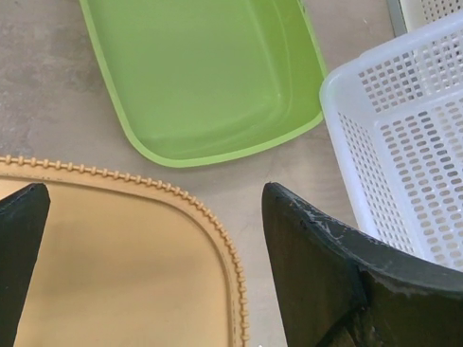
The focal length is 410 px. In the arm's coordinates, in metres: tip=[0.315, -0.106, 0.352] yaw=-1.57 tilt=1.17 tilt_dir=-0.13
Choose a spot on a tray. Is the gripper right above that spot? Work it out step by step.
Tray: at (136, 284)
Where the gripper would land: (134, 202)
Error right in the image ≈ 0.003 m
Error up in the image ≈ -0.036 m
Image right, in the arm's axes = (cos(yaw), sin(yaw)) = (cos(-1.57), sin(-1.57)) = (0.001, -1.000)
Image up, in the arm's axes = (-sin(yaw), cos(yaw)) = (1.000, 0.001)
Move = error right · image right + error up · image up = 0.003 · (0.001, -1.000) + (-0.036) · (1.000, 0.001) = (-0.036, -0.003) m
New position = tip + move = (0.315, -0.106) + (-0.036, -0.003) = (0.279, -0.109) m
Length of the move = √((-0.036)² + (-0.003)²) = 0.036 m
Lined up (within 0.02 m)? 0.036 ≥ 0.02, so no
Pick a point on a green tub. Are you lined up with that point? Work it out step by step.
Green tub: at (205, 48)
Where the gripper would land: (134, 202)
Error right in the image ≈ 0.152 m
Error up in the image ≈ 0.247 m
Image right, in the arm's axes = (cos(yaw), sin(yaw)) = (cos(-1.57), sin(-1.57)) = (0.001, -1.000)
Image up, in the arm's axes = (-sin(yaw), cos(yaw)) = (1.000, 0.001)
Move = error right · image right + error up · image up = 0.152 · (0.001, -1.000) + 0.247 · (1.000, 0.001) = (0.247, -0.152) m
New position = tip + move = (0.315, -0.106) + (0.247, -0.152) = (0.562, -0.258) m
Length of the move = √(0.247² + (-0.152)²) = 0.290 m
Lined up (within 0.02 m)? 0.290 ≥ 0.02, so no
